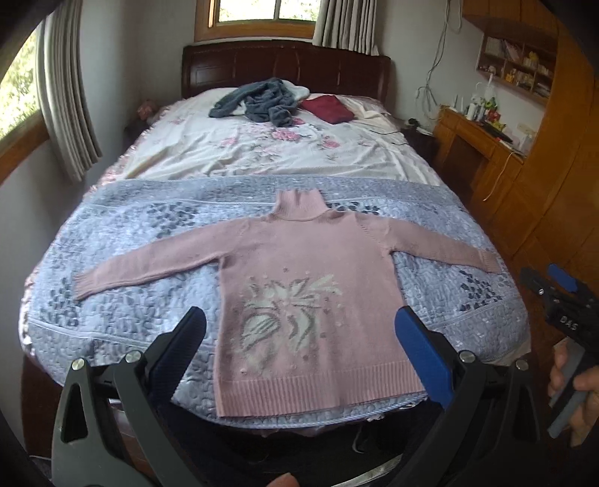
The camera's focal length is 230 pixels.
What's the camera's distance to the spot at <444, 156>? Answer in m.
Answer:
~1.947 m
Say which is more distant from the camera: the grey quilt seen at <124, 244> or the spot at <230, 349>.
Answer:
The grey quilt seen at <124, 244>
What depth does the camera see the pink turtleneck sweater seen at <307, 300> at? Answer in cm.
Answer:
~50.4 cm
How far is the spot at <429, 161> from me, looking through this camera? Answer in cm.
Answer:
~206.6 cm
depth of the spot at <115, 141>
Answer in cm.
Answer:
~131.1 cm
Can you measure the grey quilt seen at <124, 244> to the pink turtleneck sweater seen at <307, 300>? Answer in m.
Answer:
~0.560 m
